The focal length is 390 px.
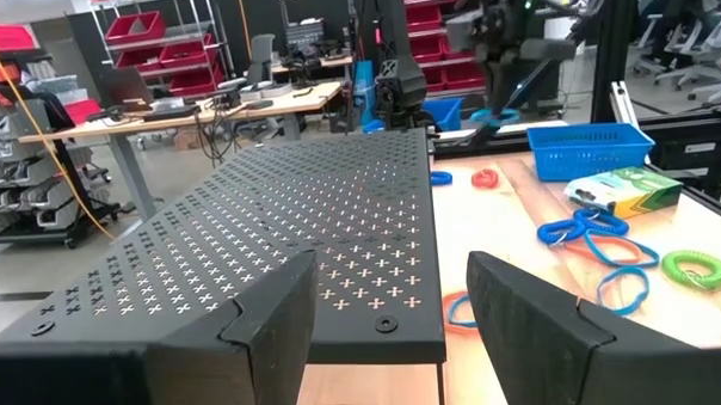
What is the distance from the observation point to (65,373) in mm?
35

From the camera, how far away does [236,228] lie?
254 mm

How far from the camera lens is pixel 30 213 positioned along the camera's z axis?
2.52m

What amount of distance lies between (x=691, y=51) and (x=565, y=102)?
1.20 metres

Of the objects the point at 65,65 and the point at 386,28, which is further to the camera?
the point at 65,65

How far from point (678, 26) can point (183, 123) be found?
14.149 feet

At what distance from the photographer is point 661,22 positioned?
355.7 centimetres

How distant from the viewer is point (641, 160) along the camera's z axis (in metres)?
0.51

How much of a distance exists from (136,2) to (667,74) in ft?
16.72

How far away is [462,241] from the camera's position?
1.496 feet

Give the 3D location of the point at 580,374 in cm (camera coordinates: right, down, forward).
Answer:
(3.5, 2.7, 6.1)

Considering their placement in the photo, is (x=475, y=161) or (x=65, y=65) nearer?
(x=475, y=161)

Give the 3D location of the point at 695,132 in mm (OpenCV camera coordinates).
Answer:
(576, -121, 659)

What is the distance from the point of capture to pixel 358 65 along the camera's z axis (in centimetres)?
347.4

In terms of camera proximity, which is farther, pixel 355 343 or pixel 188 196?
pixel 188 196

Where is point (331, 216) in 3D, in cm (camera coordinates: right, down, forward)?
(-1.9, 0.9, 25.0)

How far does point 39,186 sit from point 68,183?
0.616ft

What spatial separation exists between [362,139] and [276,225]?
0.561 feet

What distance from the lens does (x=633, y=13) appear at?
606 millimetres

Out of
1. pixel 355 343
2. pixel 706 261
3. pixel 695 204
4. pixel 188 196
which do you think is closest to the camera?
pixel 355 343

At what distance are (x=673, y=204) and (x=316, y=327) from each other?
19.80 inches

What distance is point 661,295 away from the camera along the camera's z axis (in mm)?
333

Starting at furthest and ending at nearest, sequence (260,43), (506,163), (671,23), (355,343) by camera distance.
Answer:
(671,23), (260,43), (506,163), (355,343)
